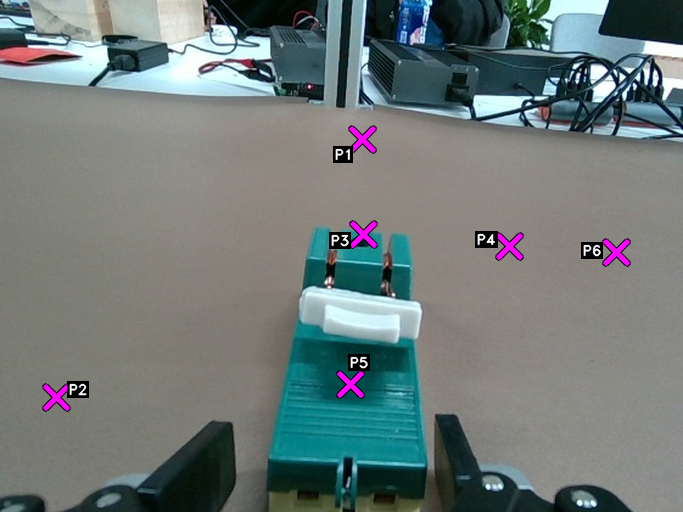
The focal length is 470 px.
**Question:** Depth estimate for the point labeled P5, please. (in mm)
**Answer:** 143 mm

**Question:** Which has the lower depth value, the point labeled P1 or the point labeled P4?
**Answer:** the point labeled P4

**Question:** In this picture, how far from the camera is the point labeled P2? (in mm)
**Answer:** 170 mm

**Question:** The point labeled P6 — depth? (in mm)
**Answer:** 296 mm

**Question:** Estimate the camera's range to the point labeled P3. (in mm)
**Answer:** 193 mm

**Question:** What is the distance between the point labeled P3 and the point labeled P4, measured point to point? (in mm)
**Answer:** 139 mm

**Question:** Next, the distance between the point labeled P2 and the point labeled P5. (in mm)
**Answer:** 107 mm

